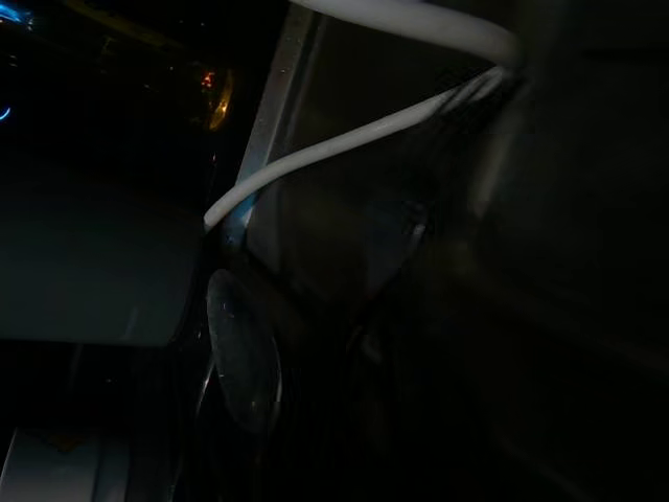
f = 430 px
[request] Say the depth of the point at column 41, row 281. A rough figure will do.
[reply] 23 centimeters
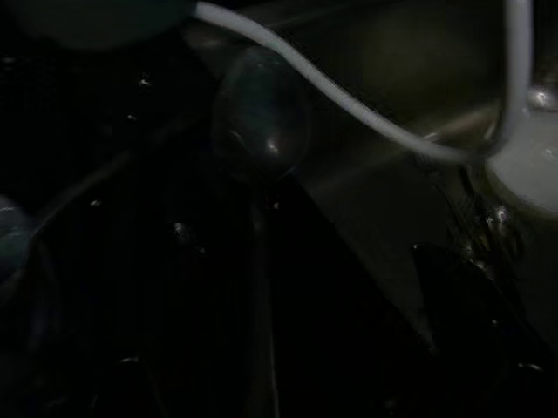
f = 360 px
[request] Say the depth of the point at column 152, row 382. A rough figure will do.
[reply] 6 centimeters
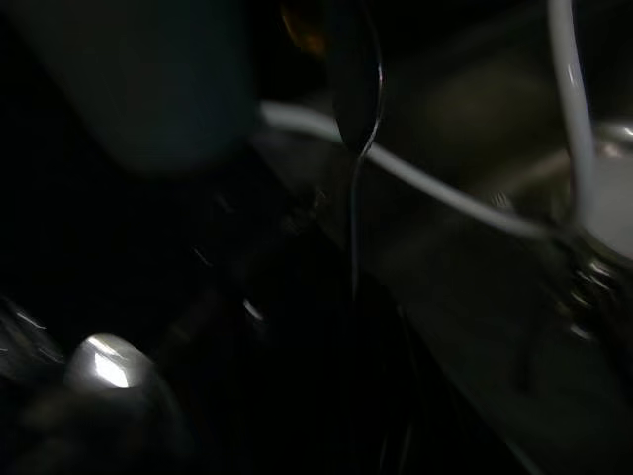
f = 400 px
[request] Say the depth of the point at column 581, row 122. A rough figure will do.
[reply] 20 centimeters
